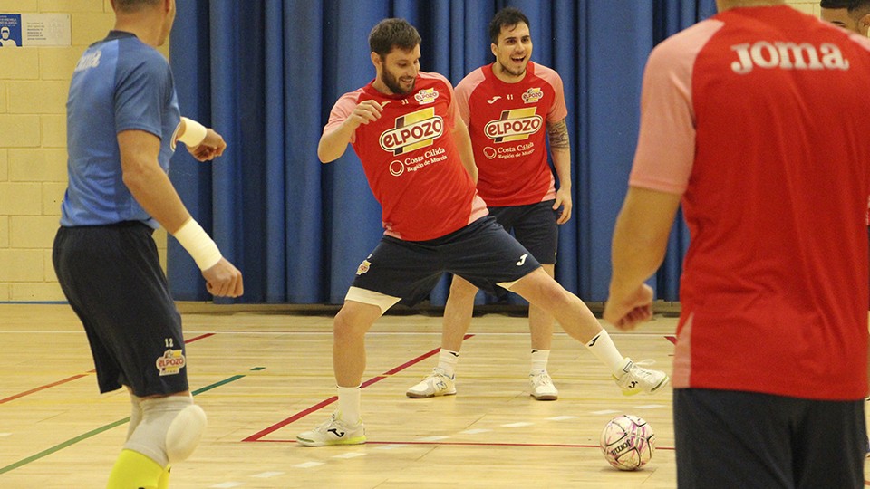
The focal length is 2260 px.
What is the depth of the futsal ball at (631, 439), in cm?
821.9
